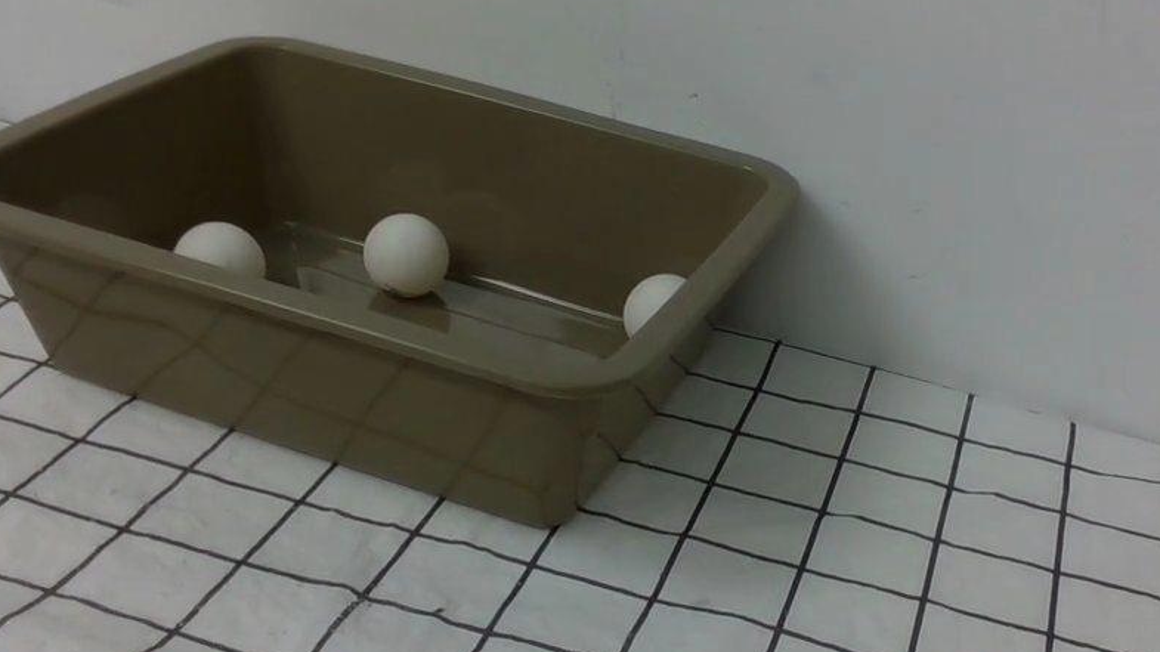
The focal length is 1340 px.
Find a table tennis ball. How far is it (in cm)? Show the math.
Location: (405, 247)
Edges: (362, 255), (448, 255)
Apparent span = 448 - 362 = 86 px
Physical span ≈ 4.0 cm
Distance from the camera = focal length × physical span / apparent span = 1340 × 4.0 / 86 = 62.3 cm
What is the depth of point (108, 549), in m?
0.488
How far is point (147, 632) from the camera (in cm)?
45.6
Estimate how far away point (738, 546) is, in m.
0.528
